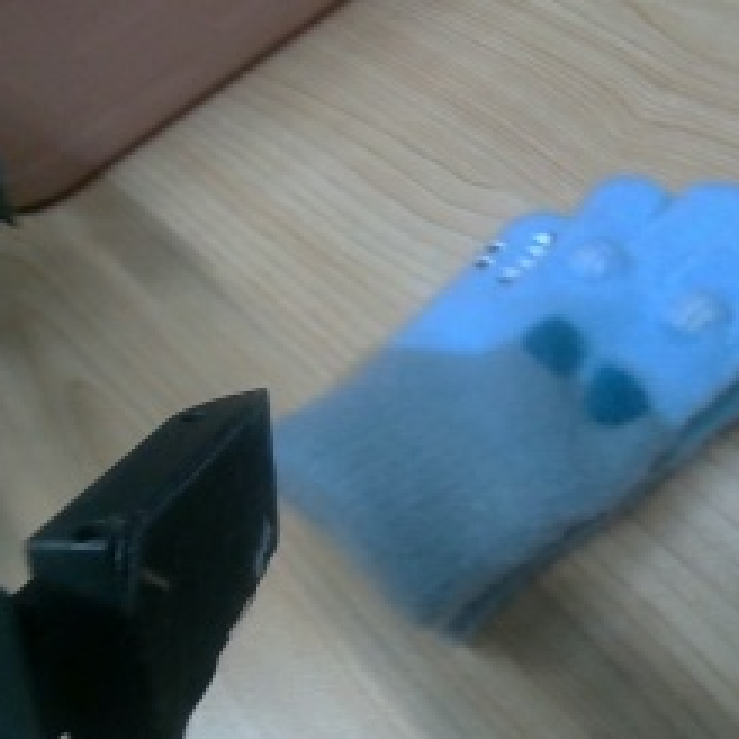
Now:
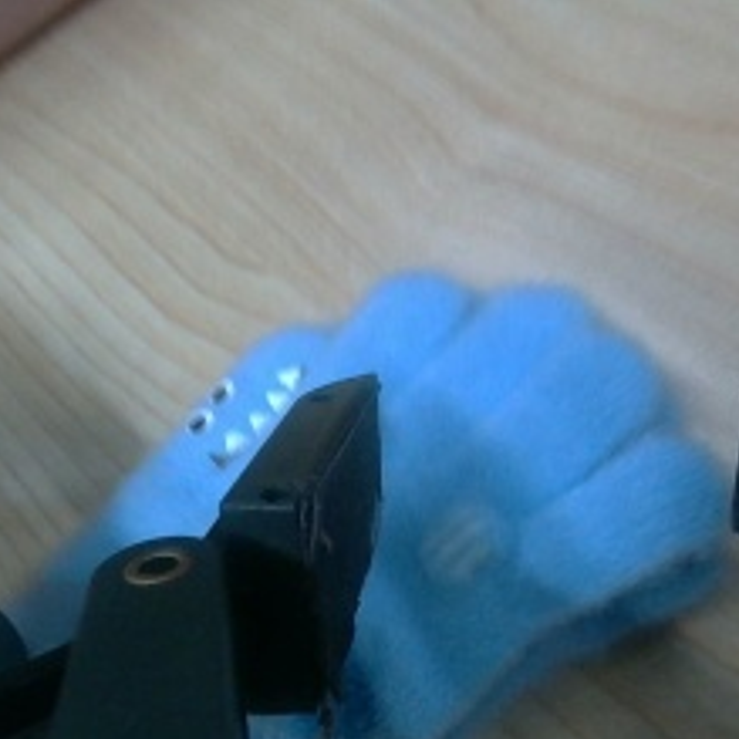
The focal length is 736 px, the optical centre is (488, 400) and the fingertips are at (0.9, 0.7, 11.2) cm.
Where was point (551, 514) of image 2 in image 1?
out of view
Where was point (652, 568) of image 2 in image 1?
out of view
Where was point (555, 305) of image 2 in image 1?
[732, 192]
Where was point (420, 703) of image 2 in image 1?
[673, 392]
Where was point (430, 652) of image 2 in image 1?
[679, 364]
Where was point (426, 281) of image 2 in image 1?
[637, 183]
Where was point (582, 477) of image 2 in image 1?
out of view
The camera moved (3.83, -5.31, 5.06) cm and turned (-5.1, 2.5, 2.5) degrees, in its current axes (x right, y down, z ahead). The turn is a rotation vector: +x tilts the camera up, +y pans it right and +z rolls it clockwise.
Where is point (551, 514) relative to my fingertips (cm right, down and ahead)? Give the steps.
Same point in image 1: out of view, so can't triangulate
Estimated depth ≈ 11.0 cm
Right of the camera = (x − centre x) × depth ÷ focal length = (551 − 488) × 11.0 ÷ 736 = 0.9 cm
Down from the camera = (y − centre y) × depth ÷ focal length = (514 − 400) × 11.0 ÷ 736 = 1.7 cm
From the fingertips = (right, down, depth) − fingertips = (0.9, 1.7, 11.0) − (0.9, 0.7, 11.2) = (0.0, 1.0, -0.2) cm
Between the fingers? yes
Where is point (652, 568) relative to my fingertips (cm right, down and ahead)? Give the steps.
Same point in image 1: out of view, so can't triangulate
Estimated depth ≈ 10.5 cm
Right of the camera = (x − centre x) × depth ÷ focal length = (652 − 488) × 10.5 ÷ 736 = 2.3 cm
Down from the camera = (y − centre y) × depth ÷ focal length = (568 − 400) × 10.5 ÷ 736 = 2.4 cm
From the fingertips = (right, down, depth) − fingertips = (2.3, 2.4, 10.5) − (0.9, 0.7, 11.2) = (1.4, 1.7, -0.7) cm
Between the fingers? maybe
